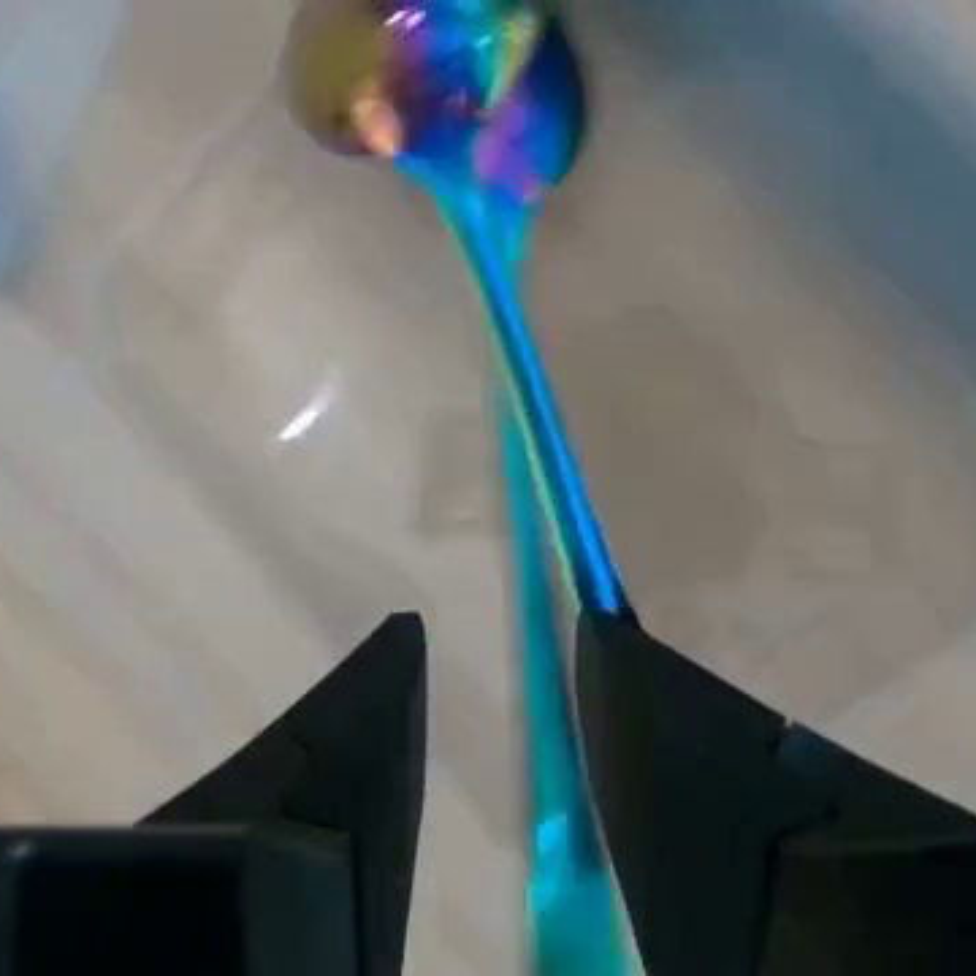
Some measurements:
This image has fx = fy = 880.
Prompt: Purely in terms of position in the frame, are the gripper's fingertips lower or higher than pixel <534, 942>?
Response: higher

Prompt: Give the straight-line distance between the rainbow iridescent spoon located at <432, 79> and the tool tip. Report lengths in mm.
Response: 92

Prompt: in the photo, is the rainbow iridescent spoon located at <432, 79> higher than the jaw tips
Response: yes

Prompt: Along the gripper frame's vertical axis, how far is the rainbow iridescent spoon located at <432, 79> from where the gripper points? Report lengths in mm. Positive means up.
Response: 69

